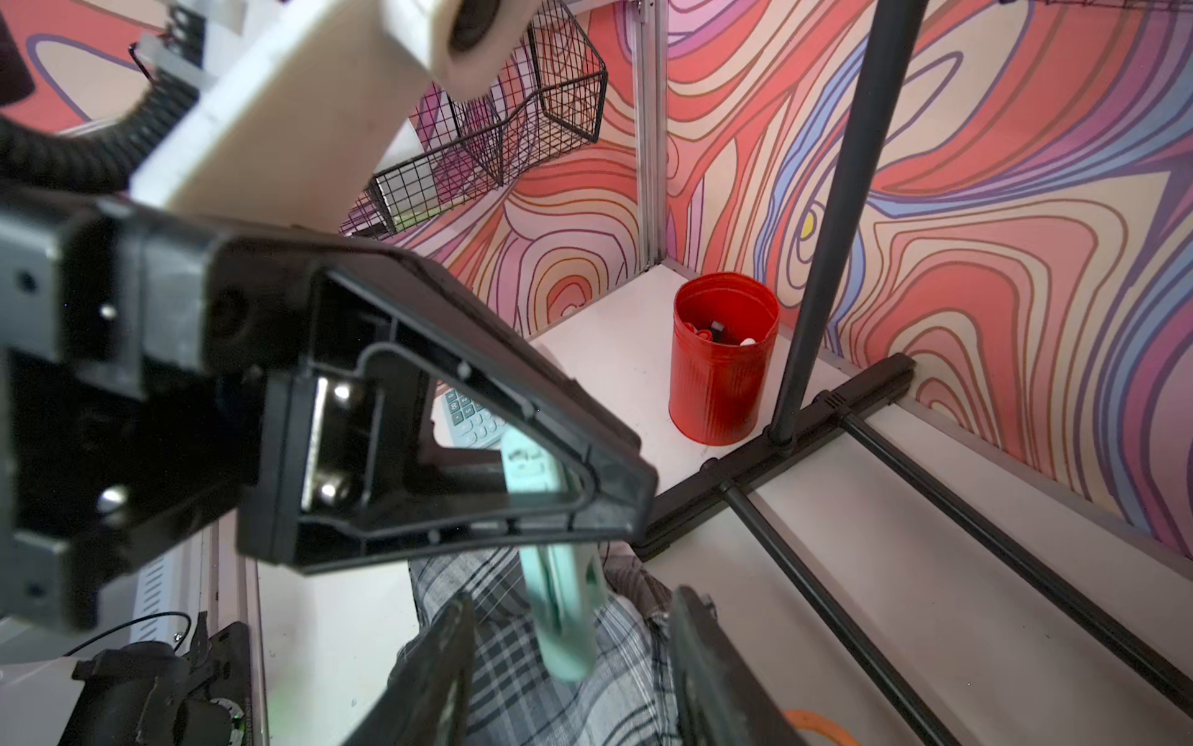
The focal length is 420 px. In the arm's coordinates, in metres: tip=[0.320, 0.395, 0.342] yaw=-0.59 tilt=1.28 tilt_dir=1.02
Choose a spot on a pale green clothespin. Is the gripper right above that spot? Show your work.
Pale green clothespin: pixel (561, 620)
Where the gripper would land: (580, 616)
Gap right in the picture ≈ -0.005 m
Gap up in the picture ≈ 0.000 m
Picture right, in the arm's axes = (cos(yaw), sin(yaw)) = (cos(-0.59), sin(-0.59)) = (0.831, -0.556)
Picture up, in the arm's axes = (-sin(yaw), cos(yaw)) = (0.556, 0.831)
Move = gap right × picture right + gap up × picture up = -0.005 × (0.831, -0.556) + 0.000 × (0.556, 0.831) = (-0.004, 0.003) m
Target = tip + move = (0.320, 0.395) + (-0.004, 0.003) = (0.316, 0.398) m
Distance to move = √((-0.004)² + 0.003²) = 0.005 m
Lined up (within 0.02 m)? 0.005 < 0.02, so yes
